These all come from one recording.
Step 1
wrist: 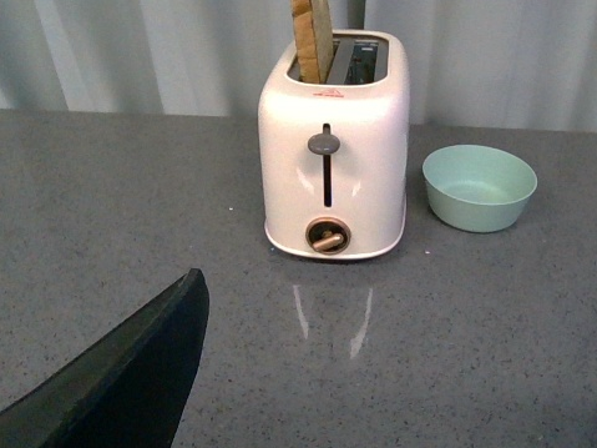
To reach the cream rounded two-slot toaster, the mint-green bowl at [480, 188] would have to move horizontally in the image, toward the left.
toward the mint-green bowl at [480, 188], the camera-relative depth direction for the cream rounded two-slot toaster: farther
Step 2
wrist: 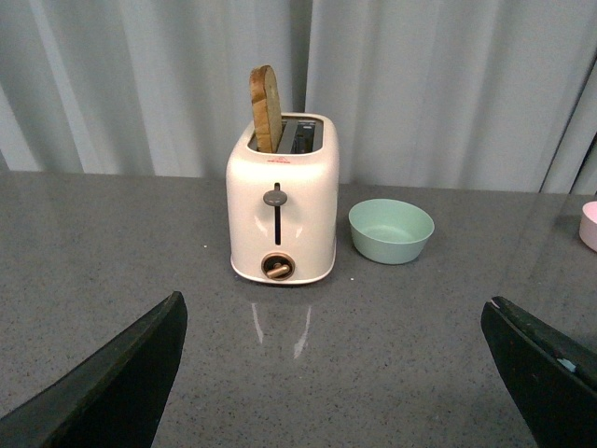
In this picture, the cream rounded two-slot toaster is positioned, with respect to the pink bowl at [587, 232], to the left.
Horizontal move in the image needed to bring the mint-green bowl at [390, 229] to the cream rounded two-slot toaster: left.
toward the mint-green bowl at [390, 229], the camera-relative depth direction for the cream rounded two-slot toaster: farther
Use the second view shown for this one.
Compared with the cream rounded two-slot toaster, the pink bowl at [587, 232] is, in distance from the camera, farther.
